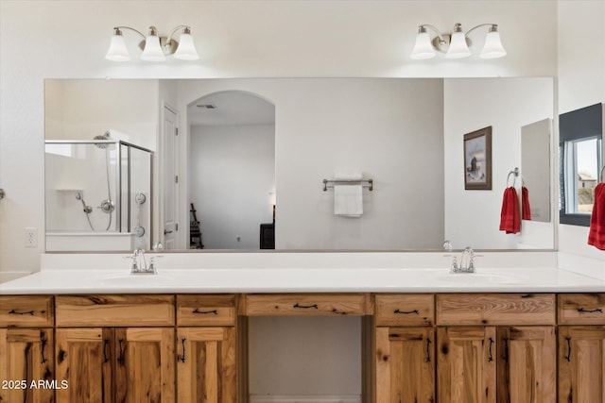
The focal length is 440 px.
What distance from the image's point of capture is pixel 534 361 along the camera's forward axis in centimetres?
197

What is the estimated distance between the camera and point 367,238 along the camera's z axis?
2.52m

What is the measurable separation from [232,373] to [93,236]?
1157 mm

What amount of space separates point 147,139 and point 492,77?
1991mm

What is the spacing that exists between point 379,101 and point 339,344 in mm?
1435

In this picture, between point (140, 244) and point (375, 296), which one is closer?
point (375, 296)

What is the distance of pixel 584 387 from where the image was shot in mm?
1977

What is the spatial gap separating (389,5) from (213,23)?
1.00 metres

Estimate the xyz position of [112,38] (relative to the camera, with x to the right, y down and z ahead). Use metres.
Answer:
(-1.04, -0.90, 2.41)

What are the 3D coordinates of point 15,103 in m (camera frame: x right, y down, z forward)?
(-1.60, -0.55, 2.46)

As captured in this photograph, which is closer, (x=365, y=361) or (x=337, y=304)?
(x=337, y=304)

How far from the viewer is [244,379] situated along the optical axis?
2.39 meters

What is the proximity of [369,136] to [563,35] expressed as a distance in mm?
1194

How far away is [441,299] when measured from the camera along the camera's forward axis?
1.99m

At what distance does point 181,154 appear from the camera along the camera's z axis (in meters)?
2.56

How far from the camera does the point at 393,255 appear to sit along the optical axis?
8.23 ft

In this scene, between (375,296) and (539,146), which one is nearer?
(375,296)

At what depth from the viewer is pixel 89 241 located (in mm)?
2490

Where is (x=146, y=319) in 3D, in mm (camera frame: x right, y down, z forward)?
(-702, 533, 1985)

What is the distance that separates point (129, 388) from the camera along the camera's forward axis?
197 cm

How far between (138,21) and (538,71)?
7.47 ft
